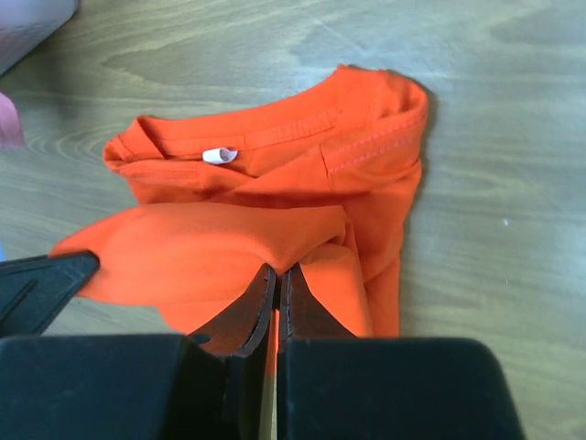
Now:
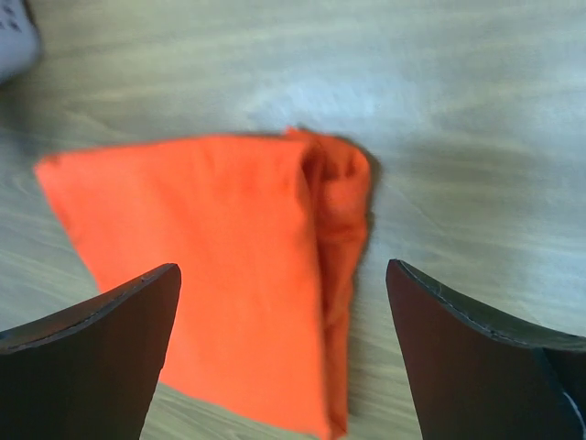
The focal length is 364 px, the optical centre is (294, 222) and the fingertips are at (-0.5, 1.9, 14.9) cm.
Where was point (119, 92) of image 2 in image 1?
[157, 41]
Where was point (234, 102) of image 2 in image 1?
[279, 41]
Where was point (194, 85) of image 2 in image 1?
[236, 27]
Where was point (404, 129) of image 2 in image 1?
[460, 49]
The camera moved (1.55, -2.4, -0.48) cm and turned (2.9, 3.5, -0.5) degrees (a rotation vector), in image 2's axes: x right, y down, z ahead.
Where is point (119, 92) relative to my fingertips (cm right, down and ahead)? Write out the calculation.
Match in image 1: (157, 41)
Lens distortion: small
Corrected for the turn = (157, 41) rotated by (-2.9, -3.5, 0.5) degrees = (136, 58)
Parallax in y = 58 - 92 = -34 px
Pixels from centre = 58 - 222 = -164 px
Depth = (focal length * move down - pixels from centre * move ahead) / parallax = (364 * (-2.4) - (-164) * (-0.48)) / (-34) = (-873.6 - 78.72) / (-34) = -952.32 / (-34) = 28.0 cm
Right of the camera: about -13.7 cm
Down from the camera: about -10.2 cm
From the fingertips = (right, down, depth) - fingertips = (-13.7, -10.2, 28.0) - (-0.5, 1.9, 14.9) = (-13.2, -12.1, 13.1) cm
Would the fingertips close on that exact spot? no
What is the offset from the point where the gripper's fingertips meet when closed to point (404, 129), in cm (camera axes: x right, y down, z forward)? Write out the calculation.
Match in image 1: (460, 49)
Lens distortion: small
Corrected for the turn = (460, 49) rotated by (-2.9, -3.5, 0.5) degrees = (432, 76)
Parallax in y = 76 - 129 = -53 px
Pixels from centre = 76 - 222 = -146 px
Depth = (focal length * move down - pixels from centre * move ahead) / parallax = (364 * (-2.4) - (-146) * (-0.48)) / (-53) = (-873.6 - 70.08) / (-53) = -943.68 / (-53) = 17.8 cm
Right of the camera = (x - centre x) * depth / focal length = (404 - 294) * 17.8 / 364 = 5.4 cm
Down from the camera = (y - centre y) * depth / focal length = (129 - 222) * 17.8 / 364 = -4.5 cm
From the fingertips = (right, down, depth) - fingertips = (5.4, -4.5, 17.8) - (-0.5, 1.9, 14.9) = (5.9, -6.4, 2.9) cm
Would the fingertips close on that exact spot? no
